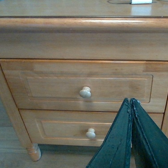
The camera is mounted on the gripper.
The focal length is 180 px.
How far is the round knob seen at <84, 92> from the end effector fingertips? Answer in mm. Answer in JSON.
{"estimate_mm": 300}
